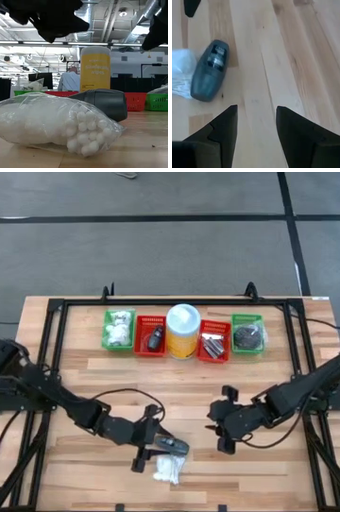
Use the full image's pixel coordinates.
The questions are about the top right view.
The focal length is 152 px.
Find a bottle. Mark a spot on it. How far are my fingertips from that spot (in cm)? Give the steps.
Where the fingertips would meet: at (257, 110), depth ≈ 10.9 cm
Bottle: at (209, 70), depth ≈ 21.7 cm
Forward = object depth - fingertip depth = 21.7 - 10.9 = 10.8 cm
Right of the fingertips ≈ -5.8 cm
Down from the fingertips ≈ -4.0 cm
Distance = √(forward² + right² + down²) = √(10.8² + (-5.8)² + (-4.0)²) = 12.9 cm
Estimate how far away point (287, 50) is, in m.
0.269
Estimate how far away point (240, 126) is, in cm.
22.6
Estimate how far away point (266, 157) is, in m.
0.208
